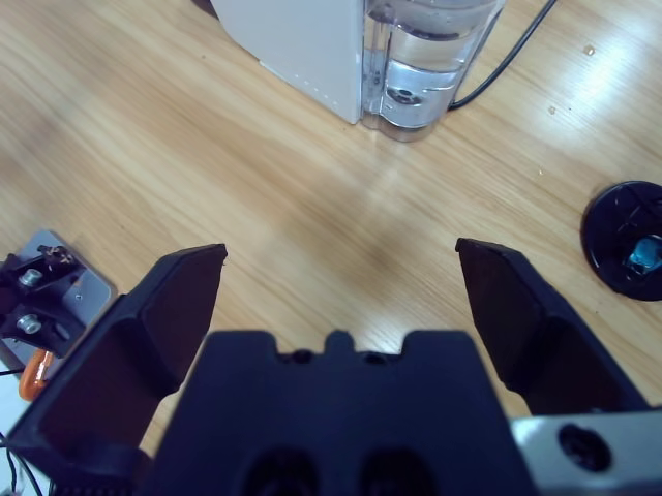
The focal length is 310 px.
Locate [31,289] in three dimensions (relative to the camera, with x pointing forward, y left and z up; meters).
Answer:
(0.261, 0.268, -0.024)

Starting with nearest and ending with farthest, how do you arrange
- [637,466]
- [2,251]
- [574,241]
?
[637,466]
[574,241]
[2,251]

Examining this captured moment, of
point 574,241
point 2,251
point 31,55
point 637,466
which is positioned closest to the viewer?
point 637,466

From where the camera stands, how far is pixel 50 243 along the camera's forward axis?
11.84 inches

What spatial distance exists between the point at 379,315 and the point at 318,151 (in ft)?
0.564

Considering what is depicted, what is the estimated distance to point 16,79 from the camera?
0.340m

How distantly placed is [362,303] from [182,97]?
286mm

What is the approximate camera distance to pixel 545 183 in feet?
0.952

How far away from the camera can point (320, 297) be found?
286 millimetres

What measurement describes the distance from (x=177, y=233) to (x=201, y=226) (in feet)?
0.080

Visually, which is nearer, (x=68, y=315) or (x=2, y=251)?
(x=68, y=315)

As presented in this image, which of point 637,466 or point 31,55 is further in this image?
point 31,55

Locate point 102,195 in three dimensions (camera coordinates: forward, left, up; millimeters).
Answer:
(312, 242, 68)

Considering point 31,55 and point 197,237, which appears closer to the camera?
point 197,237

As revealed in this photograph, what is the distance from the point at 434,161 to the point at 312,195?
12.3 centimetres

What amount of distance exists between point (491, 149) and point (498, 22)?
0.471 feet

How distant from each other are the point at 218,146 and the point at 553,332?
0.326 m

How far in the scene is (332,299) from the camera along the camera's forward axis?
0.936 feet

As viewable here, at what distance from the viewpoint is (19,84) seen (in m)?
0.339

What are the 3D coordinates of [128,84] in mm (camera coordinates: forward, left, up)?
(329, 229, 193)

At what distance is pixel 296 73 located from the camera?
11.50 inches

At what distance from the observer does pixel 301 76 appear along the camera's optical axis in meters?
0.288

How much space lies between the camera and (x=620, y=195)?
0.896ft
